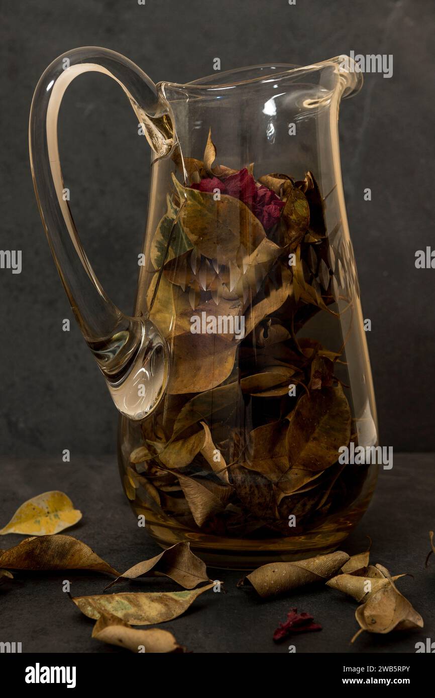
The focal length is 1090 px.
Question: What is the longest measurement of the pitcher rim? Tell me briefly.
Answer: 0.098 m or so.

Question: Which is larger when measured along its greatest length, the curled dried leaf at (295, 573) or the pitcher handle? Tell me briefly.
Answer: It'd be the pitcher handle.

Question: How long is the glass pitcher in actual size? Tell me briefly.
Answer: I'd put the glass pitcher at 0.231 m.

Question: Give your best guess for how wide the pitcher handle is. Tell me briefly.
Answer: Close to 0.073 m.

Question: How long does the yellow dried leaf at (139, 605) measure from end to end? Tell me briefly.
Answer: I make the yellow dried leaf at (139, 605) about 0.063 m.

